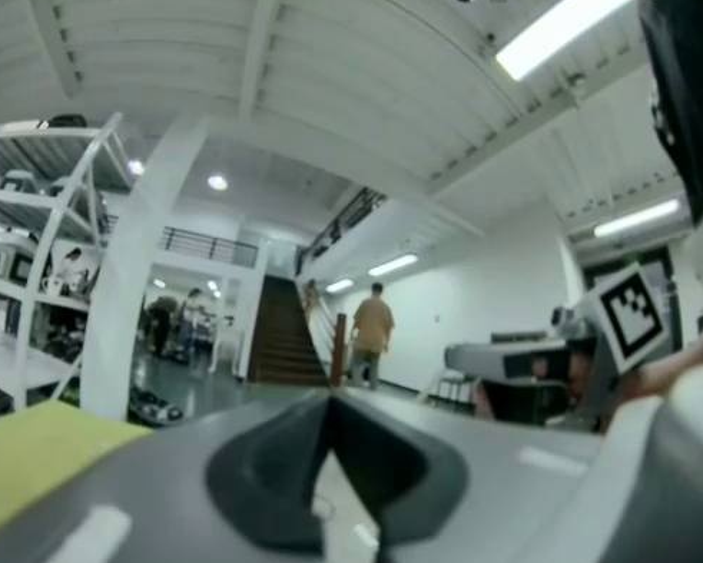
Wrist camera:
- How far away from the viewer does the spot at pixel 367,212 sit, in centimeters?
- Looks like 410.2 centimeters.
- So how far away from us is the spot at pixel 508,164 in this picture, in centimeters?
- The depth is 185.0 centimeters.
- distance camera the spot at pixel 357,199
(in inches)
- It's roughly 181.7 inches from the lens.
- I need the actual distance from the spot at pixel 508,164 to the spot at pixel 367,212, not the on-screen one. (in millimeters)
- Best guess: 2620 millimeters.
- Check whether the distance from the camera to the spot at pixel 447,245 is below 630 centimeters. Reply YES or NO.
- YES
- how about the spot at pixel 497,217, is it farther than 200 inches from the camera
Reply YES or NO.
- NO
